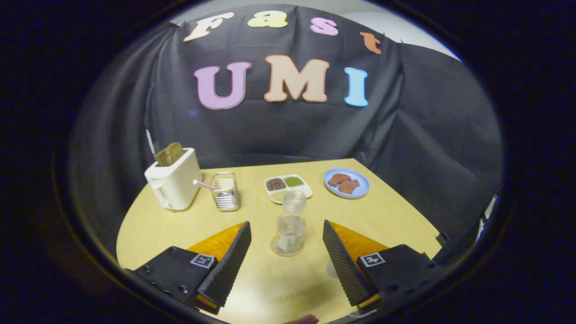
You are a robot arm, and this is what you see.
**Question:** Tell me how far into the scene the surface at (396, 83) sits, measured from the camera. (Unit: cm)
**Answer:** Looks like 67.5 centimetres.

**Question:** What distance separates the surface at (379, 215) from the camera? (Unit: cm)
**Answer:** It's roughly 39.7 centimetres from the lens.

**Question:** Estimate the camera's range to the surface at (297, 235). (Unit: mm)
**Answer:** It's roughly 237 millimetres from the lens.

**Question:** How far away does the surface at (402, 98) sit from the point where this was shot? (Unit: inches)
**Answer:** Roughly 28.4 inches from the viewpoint.

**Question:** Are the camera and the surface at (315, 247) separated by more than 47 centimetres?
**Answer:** no

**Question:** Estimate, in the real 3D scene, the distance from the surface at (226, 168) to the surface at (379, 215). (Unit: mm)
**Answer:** approx 636 millimetres

